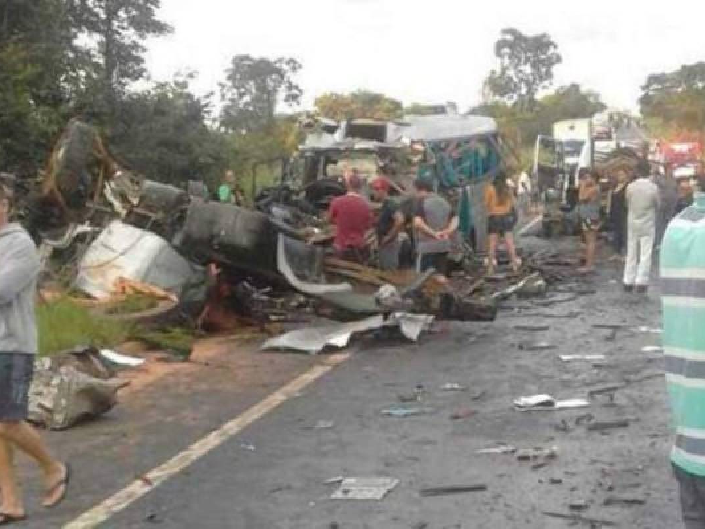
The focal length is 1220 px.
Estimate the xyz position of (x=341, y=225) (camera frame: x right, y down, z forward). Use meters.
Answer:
(-0.13, -0.48, 15.03)

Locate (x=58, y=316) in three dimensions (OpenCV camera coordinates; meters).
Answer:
(-2.85, 0.50, 11.86)

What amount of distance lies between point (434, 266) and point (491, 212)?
5.49 metres

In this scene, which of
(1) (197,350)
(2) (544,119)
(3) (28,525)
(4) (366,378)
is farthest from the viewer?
(2) (544,119)

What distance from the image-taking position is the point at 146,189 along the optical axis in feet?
48.1

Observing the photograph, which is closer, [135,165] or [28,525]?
[28,525]

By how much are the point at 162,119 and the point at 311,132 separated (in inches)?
317

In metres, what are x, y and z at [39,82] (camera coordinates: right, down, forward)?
(-5.80, -3.37, 22.68)

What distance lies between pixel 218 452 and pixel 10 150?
15101mm

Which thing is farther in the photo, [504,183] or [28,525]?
[504,183]

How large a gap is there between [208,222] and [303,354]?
194cm

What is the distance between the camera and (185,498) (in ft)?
22.0

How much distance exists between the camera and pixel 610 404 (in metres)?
9.28

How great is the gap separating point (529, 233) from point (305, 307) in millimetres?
16844

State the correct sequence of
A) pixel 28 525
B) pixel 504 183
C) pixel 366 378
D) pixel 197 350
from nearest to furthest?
1. pixel 28 525
2. pixel 366 378
3. pixel 197 350
4. pixel 504 183

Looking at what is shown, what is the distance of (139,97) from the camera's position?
29608 millimetres

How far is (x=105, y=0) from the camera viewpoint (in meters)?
30.2

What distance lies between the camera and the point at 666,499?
6.49 meters

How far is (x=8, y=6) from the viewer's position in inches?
924

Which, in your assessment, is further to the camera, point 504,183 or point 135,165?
point 135,165

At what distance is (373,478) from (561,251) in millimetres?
18259

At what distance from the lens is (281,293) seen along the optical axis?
14054mm

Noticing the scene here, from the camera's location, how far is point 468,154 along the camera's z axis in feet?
73.0
